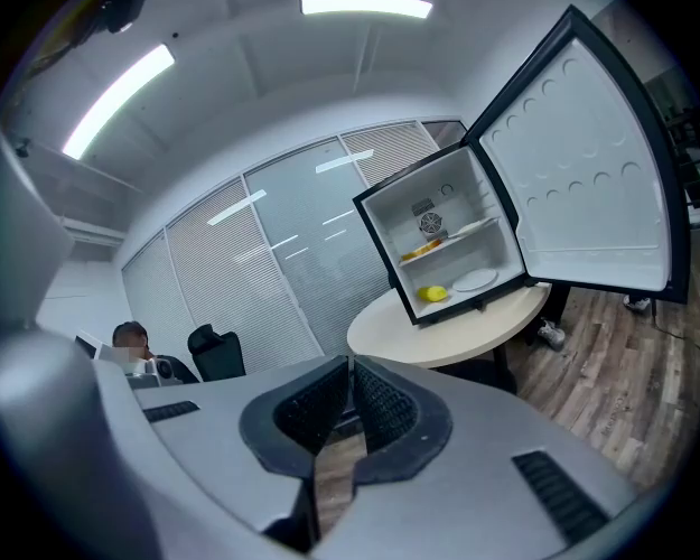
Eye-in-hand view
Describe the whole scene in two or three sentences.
A gripper with dark fingertips points into an office-like room with glass partitions, blinds and bright ceiling lights. A small fridge stands open on a round, pale table, with a few items on its shelf and floor. A person sits at the left near a dark office chair, and the floor on the right looks like wood planks.
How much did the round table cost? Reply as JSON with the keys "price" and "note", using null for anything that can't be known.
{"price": null, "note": "The photo does not show what the table cost."}
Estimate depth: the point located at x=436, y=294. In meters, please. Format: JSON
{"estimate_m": 0.49}
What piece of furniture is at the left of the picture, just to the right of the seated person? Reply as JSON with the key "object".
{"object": "dark office chair"}
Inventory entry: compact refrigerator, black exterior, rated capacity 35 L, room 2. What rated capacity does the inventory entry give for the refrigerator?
35 L
